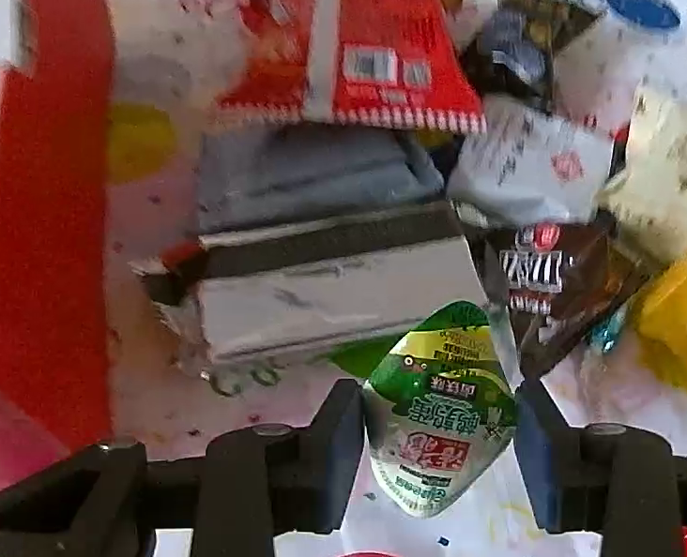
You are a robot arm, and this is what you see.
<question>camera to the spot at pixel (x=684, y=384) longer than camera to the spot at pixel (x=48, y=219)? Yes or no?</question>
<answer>yes</answer>
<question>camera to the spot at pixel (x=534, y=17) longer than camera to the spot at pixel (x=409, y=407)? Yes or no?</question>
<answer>yes</answer>
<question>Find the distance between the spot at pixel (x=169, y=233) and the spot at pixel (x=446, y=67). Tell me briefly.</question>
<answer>4.7 in or so.</answer>
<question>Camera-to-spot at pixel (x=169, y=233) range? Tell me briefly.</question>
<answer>Around 10.0 in.</answer>
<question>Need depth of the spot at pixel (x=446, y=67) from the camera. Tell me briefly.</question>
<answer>10.0 in or so.</answer>
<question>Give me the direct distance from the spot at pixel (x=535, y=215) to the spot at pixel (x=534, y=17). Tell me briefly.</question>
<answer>Roughly 3.6 in.</answer>
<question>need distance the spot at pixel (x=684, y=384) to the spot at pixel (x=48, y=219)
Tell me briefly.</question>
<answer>Approximately 8.6 in.</answer>
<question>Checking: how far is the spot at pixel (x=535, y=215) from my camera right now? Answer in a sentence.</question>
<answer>That's 10.0 in.</answer>
